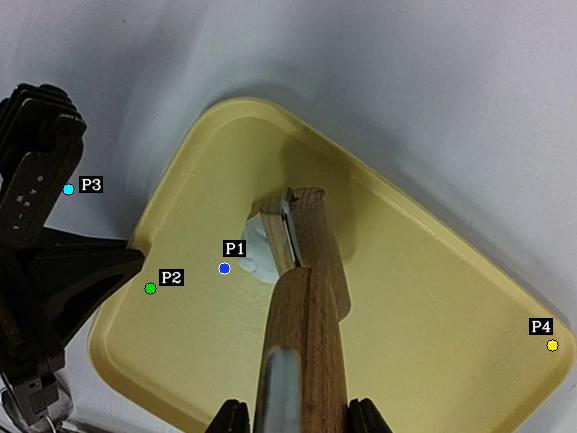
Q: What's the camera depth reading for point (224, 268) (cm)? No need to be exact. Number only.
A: 21
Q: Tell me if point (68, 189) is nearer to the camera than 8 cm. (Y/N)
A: N
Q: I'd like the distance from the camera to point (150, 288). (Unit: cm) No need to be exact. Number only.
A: 22
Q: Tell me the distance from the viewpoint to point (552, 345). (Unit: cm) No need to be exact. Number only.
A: 21
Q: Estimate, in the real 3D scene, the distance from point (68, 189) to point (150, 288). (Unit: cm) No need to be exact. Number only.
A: 8
